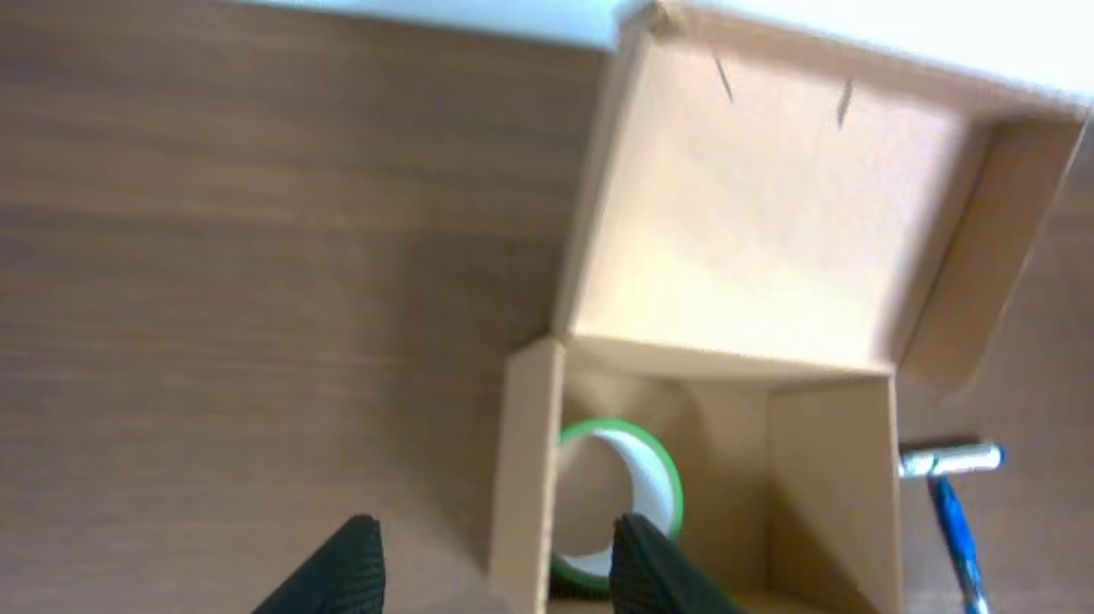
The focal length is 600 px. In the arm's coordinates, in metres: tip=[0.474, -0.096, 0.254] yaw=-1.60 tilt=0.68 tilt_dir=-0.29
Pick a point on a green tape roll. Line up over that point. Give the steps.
Green tape roll: pixel (657, 496)
Where the gripper would land: (406, 476)
Offset right in the picture ~ 0.144 m
Offset up in the picture ~ -0.009 m
Picture right, in the arm's axes = (cos(yaw), sin(yaw)) = (cos(-1.60), sin(-1.60)) = (-0.029, -1.000)
Picture up, in the arm's axes = (-sin(yaw), cos(yaw)) = (1.000, -0.029)
Move = offset right * picture right + offset up * picture up = 0.144 * (-0.029, -1.000) + (-0.009) * (1.000, -0.029) = (-0.013, -0.144) m
New position = tip + move = (0.474, -0.096) + (-0.013, -0.144) = (0.461, -0.240) m
Distance to move = sqrt((-0.013)**2 + (-0.144)**2) = 0.145 m
Lined up already (within 0.02 m)? 0.145 >= 0.02, so no
